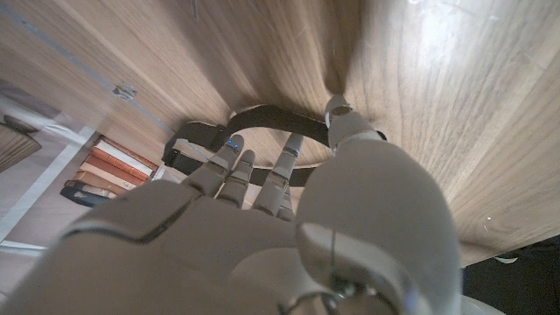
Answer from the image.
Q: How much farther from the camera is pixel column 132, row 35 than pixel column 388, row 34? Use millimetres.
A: 53
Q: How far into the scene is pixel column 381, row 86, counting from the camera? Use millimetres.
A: 125
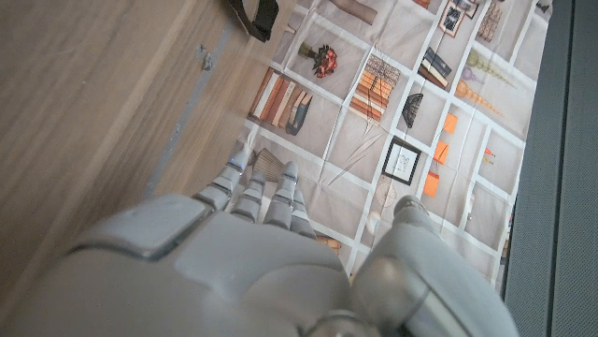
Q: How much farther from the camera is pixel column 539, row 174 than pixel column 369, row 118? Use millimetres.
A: 549
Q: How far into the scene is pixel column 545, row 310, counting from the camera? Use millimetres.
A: 988
